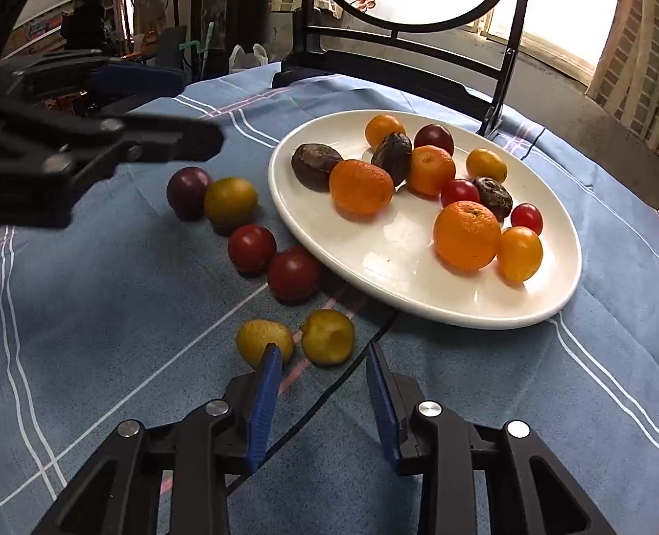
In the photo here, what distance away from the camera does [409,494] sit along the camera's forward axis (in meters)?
0.105

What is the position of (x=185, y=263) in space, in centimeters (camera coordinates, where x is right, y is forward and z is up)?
(-9.7, 18.7, 0.3)

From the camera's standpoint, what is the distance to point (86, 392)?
0.393 feet

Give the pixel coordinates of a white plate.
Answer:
(401,280)

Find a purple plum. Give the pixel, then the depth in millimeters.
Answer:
[189, 185], 199 millimeters

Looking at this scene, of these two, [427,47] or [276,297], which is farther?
[427,47]

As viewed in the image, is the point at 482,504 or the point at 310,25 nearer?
the point at 482,504

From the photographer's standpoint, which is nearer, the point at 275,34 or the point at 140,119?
the point at 140,119

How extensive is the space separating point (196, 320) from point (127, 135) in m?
0.114

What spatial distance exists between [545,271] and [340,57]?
0.449 meters

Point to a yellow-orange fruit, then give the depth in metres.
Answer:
(229,199), 0.190 metres

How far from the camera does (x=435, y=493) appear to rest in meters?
0.047

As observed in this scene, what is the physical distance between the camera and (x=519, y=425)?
0.208 feet

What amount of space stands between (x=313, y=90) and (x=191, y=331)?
16.14 inches

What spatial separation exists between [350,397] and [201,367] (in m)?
0.079

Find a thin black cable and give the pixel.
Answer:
(344, 375)

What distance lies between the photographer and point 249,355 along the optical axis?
5.34 inches

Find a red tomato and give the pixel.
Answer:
(251,247)

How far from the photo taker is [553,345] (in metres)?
0.158

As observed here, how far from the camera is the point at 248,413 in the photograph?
2.99 inches

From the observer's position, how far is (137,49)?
199.1 cm

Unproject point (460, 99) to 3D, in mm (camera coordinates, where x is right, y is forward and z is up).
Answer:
(183, 344, 235)
